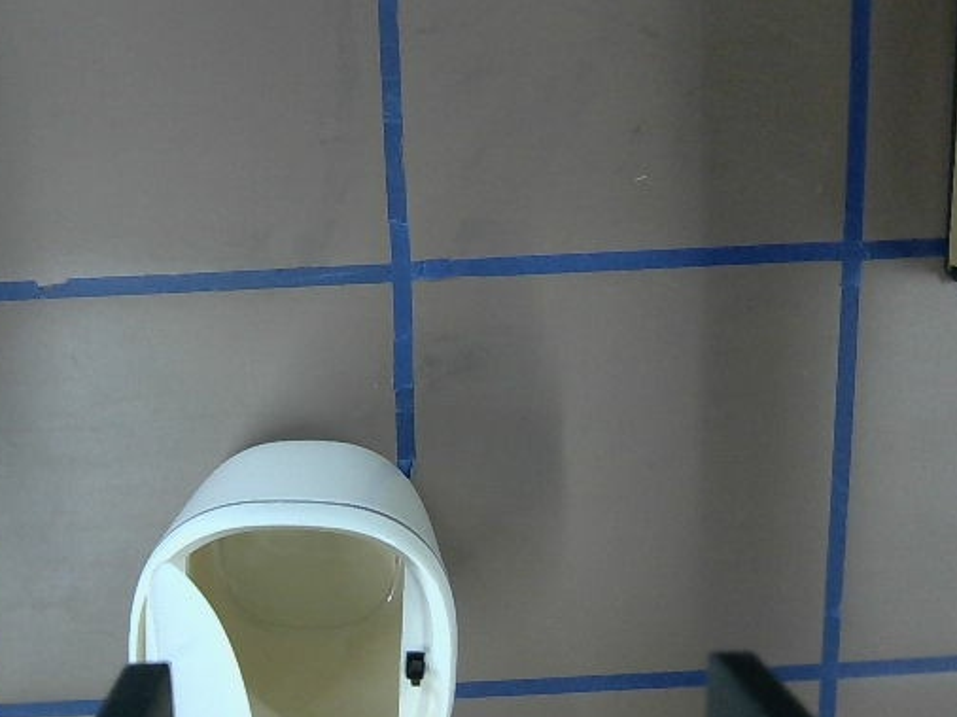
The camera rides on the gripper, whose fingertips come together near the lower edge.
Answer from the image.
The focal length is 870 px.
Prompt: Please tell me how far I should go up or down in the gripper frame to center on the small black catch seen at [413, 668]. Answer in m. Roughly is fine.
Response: 0.08 down

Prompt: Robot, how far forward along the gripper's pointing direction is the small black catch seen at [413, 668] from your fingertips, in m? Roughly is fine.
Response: 0.18

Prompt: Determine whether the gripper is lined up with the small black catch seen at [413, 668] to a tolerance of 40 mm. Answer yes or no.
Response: No

